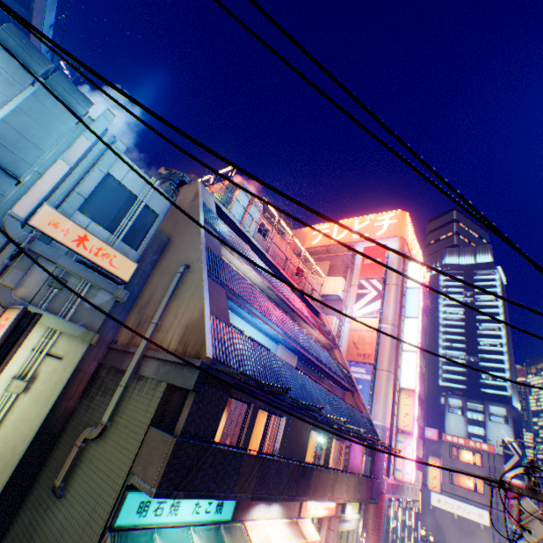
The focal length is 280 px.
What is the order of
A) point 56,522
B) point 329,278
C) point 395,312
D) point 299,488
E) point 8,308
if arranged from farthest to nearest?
point 329,278, point 395,312, point 299,488, point 56,522, point 8,308

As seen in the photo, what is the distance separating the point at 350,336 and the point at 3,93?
27.7m

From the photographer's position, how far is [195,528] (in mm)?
8144

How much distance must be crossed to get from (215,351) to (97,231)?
16.6ft

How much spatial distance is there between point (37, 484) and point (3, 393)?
4448 mm

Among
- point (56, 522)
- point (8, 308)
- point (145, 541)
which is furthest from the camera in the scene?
point (56, 522)

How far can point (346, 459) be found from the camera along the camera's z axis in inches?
705

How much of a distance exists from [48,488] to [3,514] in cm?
146

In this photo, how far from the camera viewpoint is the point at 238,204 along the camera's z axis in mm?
18924

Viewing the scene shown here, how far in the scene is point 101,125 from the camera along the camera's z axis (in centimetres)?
829

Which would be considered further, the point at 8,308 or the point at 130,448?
the point at 130,448

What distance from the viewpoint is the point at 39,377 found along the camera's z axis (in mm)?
7030

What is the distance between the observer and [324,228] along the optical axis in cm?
3957

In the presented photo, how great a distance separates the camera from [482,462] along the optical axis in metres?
36.8

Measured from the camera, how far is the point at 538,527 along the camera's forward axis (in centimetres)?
389

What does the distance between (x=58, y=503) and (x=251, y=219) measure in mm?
16516

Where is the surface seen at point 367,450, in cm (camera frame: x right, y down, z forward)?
(666, 1239, 1949)

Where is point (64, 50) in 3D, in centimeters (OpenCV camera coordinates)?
(-180, -192, 243)

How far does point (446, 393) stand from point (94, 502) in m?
77.7

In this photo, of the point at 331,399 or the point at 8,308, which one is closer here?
the point at 8,308

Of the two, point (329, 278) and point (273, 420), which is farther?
point (329, 278)

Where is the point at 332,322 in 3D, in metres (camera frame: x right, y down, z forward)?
(6.02, 5.07, 27.78)

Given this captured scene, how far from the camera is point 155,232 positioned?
965 cm
